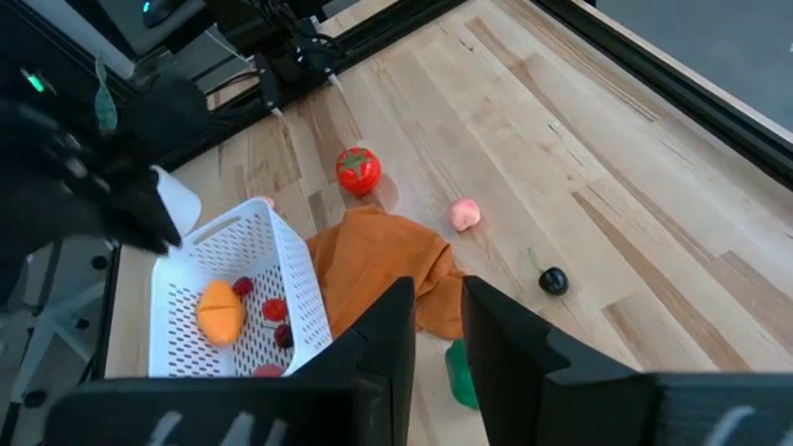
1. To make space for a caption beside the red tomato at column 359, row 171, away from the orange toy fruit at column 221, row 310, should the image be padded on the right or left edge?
Right
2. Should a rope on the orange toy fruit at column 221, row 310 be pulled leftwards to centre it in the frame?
No
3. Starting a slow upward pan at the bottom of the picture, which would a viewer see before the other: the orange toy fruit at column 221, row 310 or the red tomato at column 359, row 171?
The orange toy fruit
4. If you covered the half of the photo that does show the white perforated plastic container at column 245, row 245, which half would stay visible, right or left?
Right
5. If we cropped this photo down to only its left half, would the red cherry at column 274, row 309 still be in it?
Yes
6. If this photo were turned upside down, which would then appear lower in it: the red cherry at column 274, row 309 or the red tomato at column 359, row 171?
The red tomato
